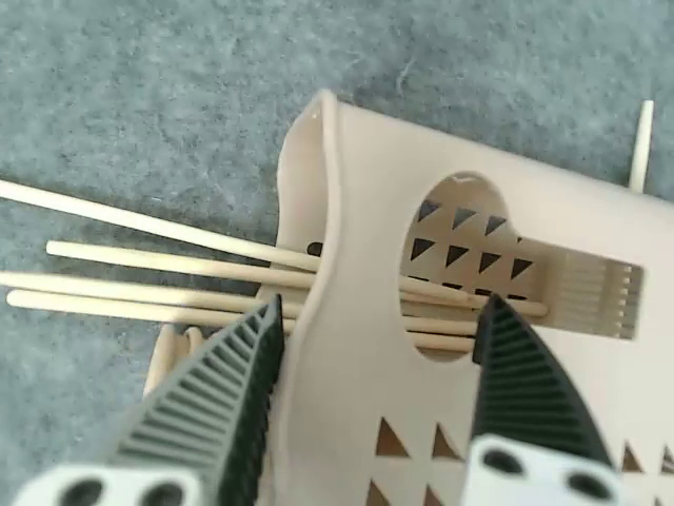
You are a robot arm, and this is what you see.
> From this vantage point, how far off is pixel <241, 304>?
6.7 inches
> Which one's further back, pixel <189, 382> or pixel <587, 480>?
Pixel <189, 382>
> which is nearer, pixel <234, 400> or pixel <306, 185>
Pixel <234, 400>
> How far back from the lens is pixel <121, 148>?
7.3 inches
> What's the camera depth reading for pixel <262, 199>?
7.7 inches
